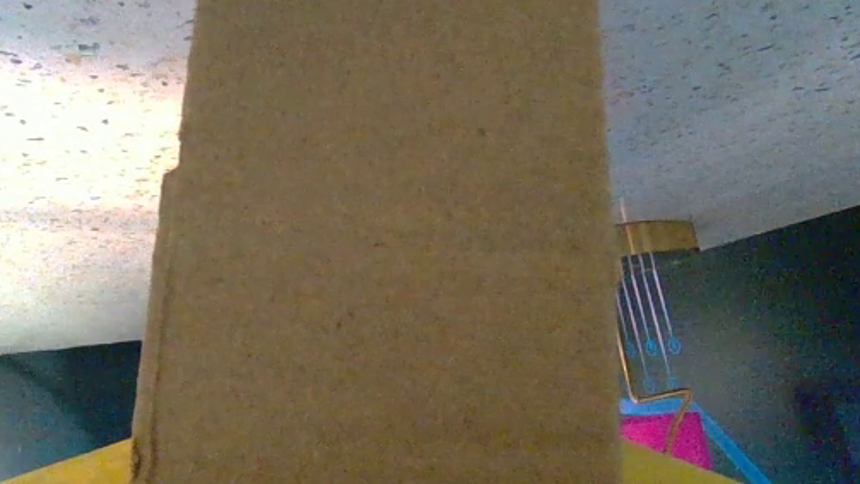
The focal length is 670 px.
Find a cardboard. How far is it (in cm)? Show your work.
Location: (375, 430)
Endpoints: (161, 206), (607, 206)
Apparent size = 607 - 161 = 446 px
Physical size ≈ 4.1 cm
Depth = focal length * physical size / apparent size = 670 * 4.1 / 446 = 6.2 cm
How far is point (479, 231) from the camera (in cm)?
6.0
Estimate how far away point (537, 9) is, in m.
0.064
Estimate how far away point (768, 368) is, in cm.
57.2
